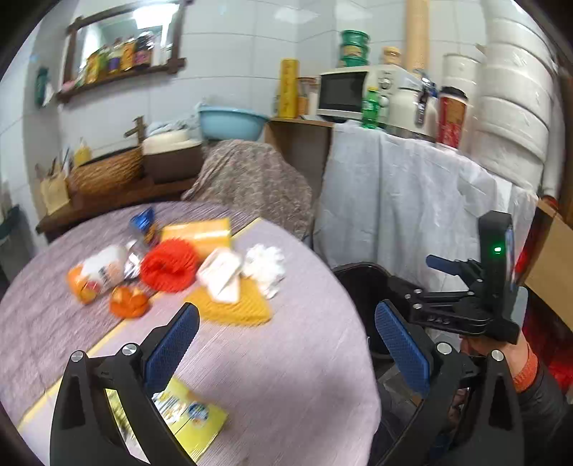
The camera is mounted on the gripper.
viewer distance to the round table located at x=279, y=358: 22 centimeters
measured depth of the microwave located at x=344, y=93: 76 centimeters
closer to camera (the surface at x=376, y=128 vs the white cloth-covered counter located at x=412, y=201): the white cloth-covered counter located at x=412, y=201
camera depth of the surface at x=328, y=84: 81 centimeters
range to the surface at x=266, y=295: 29 centimeters
closer to viewer the surface at x=259, y=210 vs the surface at x=236, y=264: the surface at x=236, y=264
the surface at x=457, y=118 z distance from camera: 36 centimeters
the surface at x=280, y=119 distance from viewpoint: 106 centimeters
